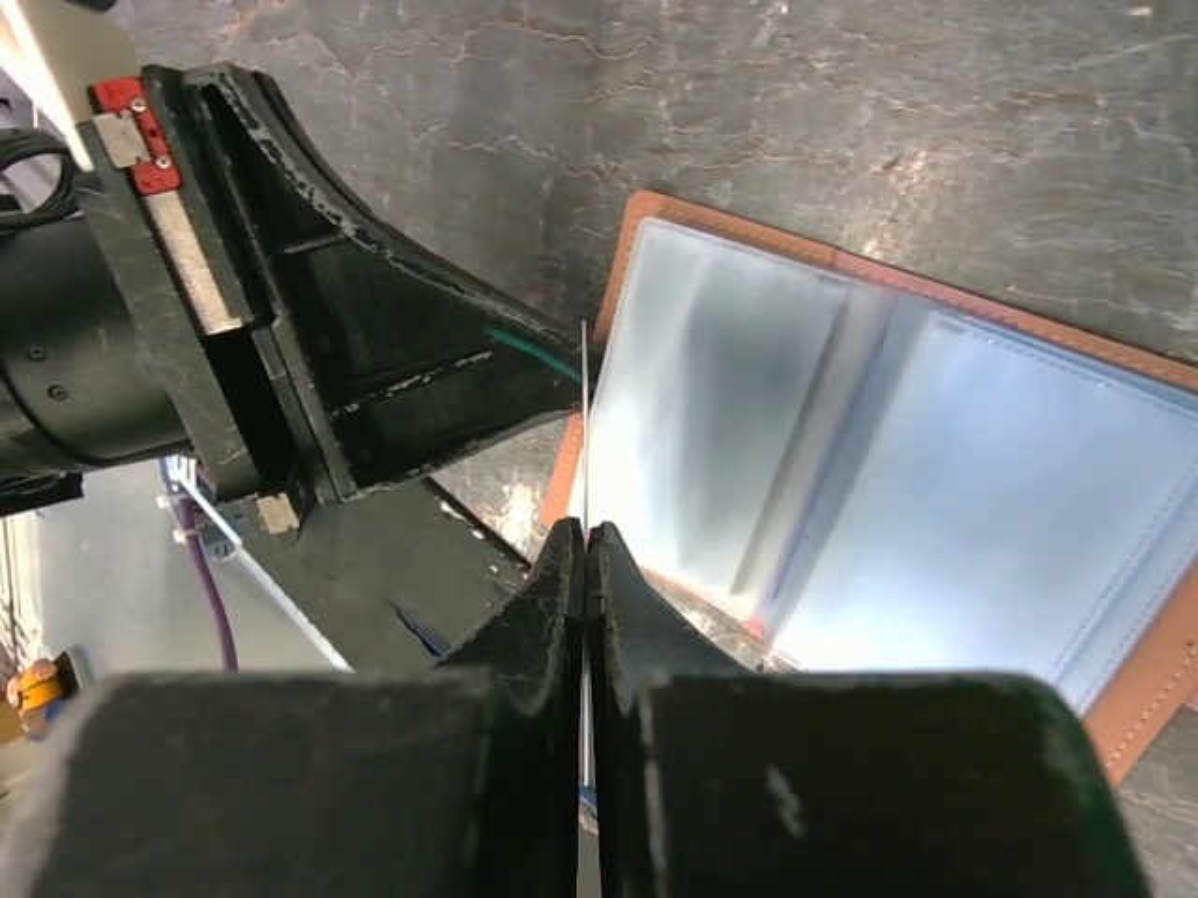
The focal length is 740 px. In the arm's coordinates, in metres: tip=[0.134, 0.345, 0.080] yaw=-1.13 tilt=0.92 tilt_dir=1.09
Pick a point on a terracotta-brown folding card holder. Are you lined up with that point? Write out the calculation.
Terracotta-brown folding card holder: pixel (1154, 678)
Spot straight below the gripper: (734, 477)
Error right in the image ≈ 0.096 m
Error up in the image ≈ -0.031 m
Image right, in the arm's axes = (cos(yaw), sin(yaw)) = (cos(-1.13), sin(-1.13)) = (0.427, -0.904)
Image up, in the arm's axes = (-sin(yaw), cos(yaw)) = (0.904, 0.427)
Move = error right × image right + error up × image up = 0.096 × (0.427, -0.904) + (-0.031) × (0.904, 0.427) = (0.013, -0.100) m
Goal = tip + move = (0.134, 0.345) + (0.013, -0.100) = (0.147, 0.245) m
Distance to move = √(0.013² + (-0.100)²) = 0.101 m
Lined up (within 0.02 m)? 0.101 ≥ 0.02, so no
